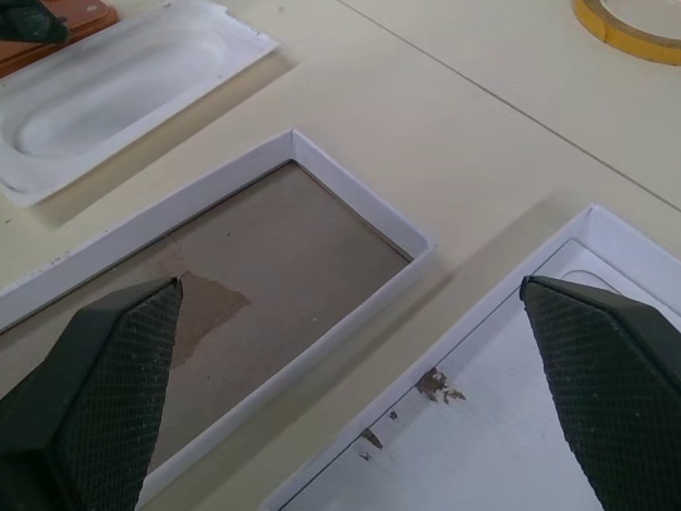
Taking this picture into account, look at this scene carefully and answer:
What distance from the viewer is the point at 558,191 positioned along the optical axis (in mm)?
264

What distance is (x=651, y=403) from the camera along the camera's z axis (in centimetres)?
6.8

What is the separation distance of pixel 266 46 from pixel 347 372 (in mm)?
233

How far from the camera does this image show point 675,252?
24.4 centimetres

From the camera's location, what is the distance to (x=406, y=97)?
0.303 m

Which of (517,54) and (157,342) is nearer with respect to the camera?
(157,342)

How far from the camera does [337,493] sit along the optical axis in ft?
0.558

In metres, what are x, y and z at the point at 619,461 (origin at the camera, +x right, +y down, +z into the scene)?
(0.041, 0.030, 0.075)

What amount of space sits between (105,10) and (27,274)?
0.200m

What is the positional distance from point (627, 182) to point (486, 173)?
7.5 centimetres

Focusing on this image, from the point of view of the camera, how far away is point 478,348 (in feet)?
0.676

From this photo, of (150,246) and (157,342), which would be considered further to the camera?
(150,246)

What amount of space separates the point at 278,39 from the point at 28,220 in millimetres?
197

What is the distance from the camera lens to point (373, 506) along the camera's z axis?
168 millimetres

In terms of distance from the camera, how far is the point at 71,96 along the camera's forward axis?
288 mm

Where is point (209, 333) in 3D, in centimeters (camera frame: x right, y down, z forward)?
(-5.4, 3.2, 20.3)

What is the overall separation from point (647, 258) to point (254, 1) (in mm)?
303

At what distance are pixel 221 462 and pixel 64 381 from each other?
0.416ft

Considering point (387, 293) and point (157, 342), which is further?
point (387, 293)

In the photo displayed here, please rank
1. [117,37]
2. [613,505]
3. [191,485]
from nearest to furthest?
1. [613,505]
2. [191,485]
3. [117,37]

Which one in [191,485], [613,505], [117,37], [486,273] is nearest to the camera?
[613,505]

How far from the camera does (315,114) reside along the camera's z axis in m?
0.289

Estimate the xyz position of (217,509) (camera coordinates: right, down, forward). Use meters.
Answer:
(-0.041, 0.085, 0.164)
